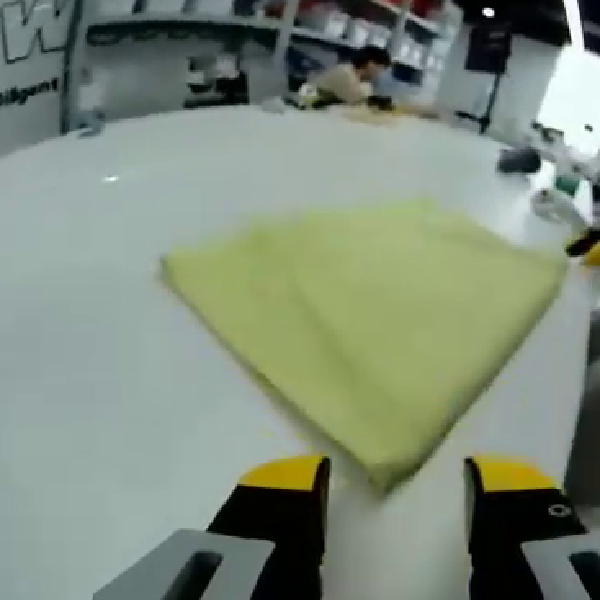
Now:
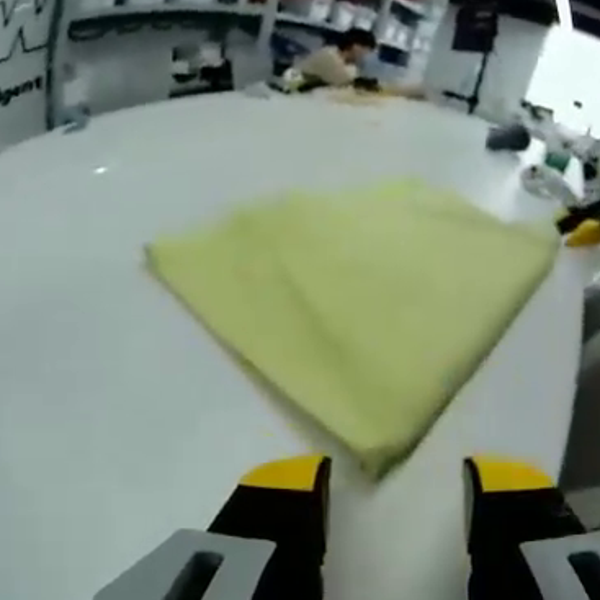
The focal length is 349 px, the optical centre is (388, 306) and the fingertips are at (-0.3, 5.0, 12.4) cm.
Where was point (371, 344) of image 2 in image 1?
[380, 363]
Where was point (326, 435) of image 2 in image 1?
[335, 449]
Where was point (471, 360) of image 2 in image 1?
[479, 381]
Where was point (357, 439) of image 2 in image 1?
[366, 454]
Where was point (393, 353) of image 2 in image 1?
[401, 374]
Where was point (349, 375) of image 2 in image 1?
[357, 392]
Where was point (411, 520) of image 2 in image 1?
[415, 532]
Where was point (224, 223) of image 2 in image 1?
[239, 237]
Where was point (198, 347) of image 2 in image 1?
[210, 359]
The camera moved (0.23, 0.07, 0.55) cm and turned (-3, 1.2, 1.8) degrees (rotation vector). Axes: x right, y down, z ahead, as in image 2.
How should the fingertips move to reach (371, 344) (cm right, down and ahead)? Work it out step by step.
Match in image 1: (380, 363)
Lens distortion: small
Without the rotation = (380, 363) rotated by (3, -1.2, -1.8) degrees = (374, 345)
Shift in x = 374 - 371 = 3 px, too small to triangulate
Depth by eye ≈ 20.2 cm
Right of the camera = (x - centre x) · depth / focal length = (371 - 388) · 20.2 / 349 = -1.0 cm
Down from the camera = (y - centre y) · depth / focal length = (344 - 306) · 20.2 / 349 = 2.2 cm
From the fingertips = (right, down, depth) - fingertips = (-1.0, 2.2, 20.2) - (-0.3, 5.0, 12.4) = (-0.7, -2.8, 7.8) cm
Between the fingers? no
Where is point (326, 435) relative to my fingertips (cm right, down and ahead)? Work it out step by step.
Match in image 1: (335, 449)
Lens distortion: small
Without the rotation = (335, 449) rotated by (3, -1.2, -1.8) degrees = (333, 430)
Shift in x = 333 - 326 = 7 px, too small to triangulate
Depth by eye ≈ 15.5 cm
Right of the camera ≈ -3.0 cm
Down from the camera ≈ 6.1 cm
From the fingertips = (right, down, depth) - fingertips = (-3.0, 6.1, 15.5) - (-0.3, 5.0, 12.4) = (-2.7, 1.1, 3.1) cm
Between the fingers? no
